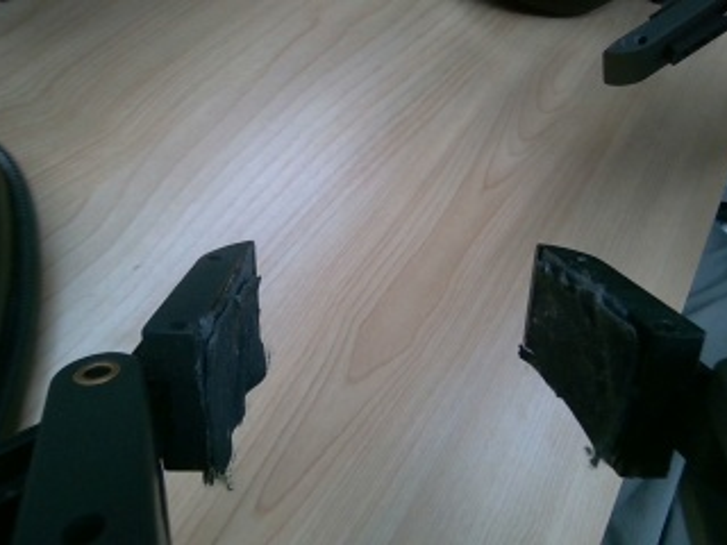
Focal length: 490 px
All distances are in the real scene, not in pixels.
How far does point column 189, row 223 sit from point column 351, row 53? Tell me briefly.
=> 13.4 cm
distance camera point column 189, row 223
Tell me briefly.
=> Around 20.4 cm.
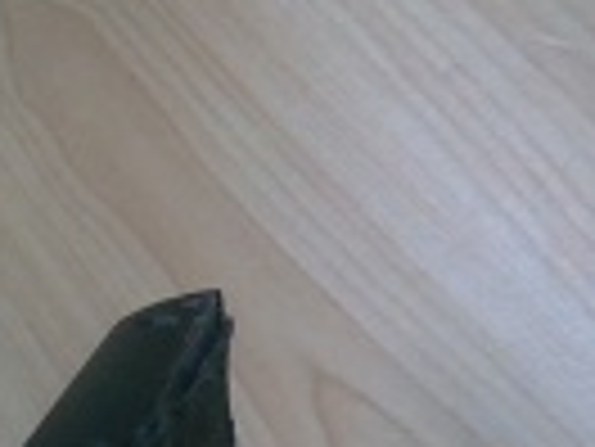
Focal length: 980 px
How far does point column 362, row 340 sit from point column 547, row 79? Tell me briefly.
=> 6.6 cm
distance camera point column 254, row 178
Tell me briefly.
=> Around 20.4 cm.
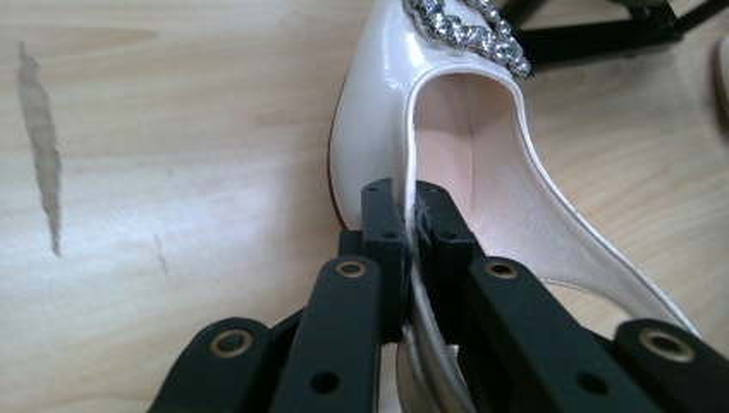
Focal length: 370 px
How far does point column 483, row 336 sit from point column 114, row 126? Tell me briefly.
=> 17.1 cm
distance camera point column 147, row 351
Tell me briefly.
=> Around 14.6 cm.
